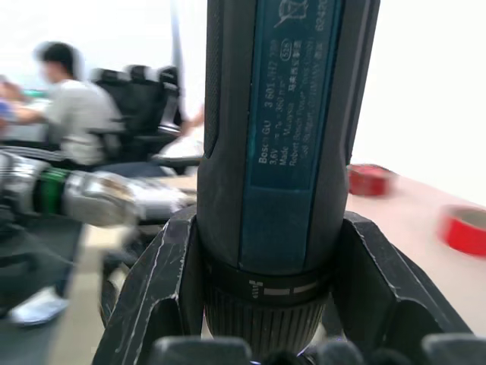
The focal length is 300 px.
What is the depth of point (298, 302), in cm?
7.3
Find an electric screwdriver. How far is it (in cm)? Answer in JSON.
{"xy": [287, 61], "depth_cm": 5.6}
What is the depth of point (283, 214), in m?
0.063
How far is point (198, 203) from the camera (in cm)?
7.4
